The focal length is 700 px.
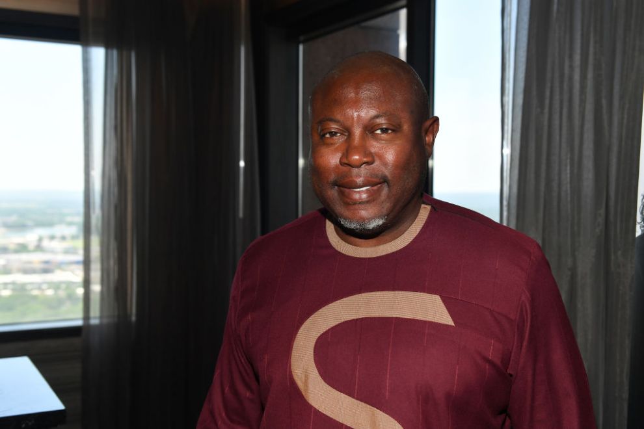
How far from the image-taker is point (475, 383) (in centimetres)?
96

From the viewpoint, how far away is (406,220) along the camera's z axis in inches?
42.6

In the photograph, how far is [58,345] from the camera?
132 inches

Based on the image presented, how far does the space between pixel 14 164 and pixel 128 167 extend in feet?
1.95

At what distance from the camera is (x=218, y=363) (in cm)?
123

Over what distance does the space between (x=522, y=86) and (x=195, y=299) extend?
2.09m

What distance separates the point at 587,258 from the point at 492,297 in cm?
80

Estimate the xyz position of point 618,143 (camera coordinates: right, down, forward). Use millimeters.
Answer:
(681, -162, 1615)

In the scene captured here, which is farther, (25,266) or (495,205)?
(25,266)

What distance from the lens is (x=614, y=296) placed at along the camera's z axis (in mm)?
1626

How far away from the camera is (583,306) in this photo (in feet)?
5.54

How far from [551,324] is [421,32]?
168cm

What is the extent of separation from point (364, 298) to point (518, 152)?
3.16 ft

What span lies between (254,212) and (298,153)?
39 centimetres

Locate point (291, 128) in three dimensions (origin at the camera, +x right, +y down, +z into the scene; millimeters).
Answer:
(-153, -437, 3562)

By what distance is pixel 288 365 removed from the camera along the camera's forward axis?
3.49ft

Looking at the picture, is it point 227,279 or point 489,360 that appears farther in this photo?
point 227,279

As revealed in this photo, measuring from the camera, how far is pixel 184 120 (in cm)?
336

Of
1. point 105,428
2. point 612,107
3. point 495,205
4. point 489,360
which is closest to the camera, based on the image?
point 489,360

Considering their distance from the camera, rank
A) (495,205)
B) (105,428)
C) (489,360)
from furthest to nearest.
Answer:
(105,428), (495,205), (489,360)

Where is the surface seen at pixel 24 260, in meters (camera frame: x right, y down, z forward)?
(-1.43, 0.22, 3.36)

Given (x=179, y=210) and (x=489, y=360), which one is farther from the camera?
(x=179, y=210)

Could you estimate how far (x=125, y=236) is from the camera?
322cm
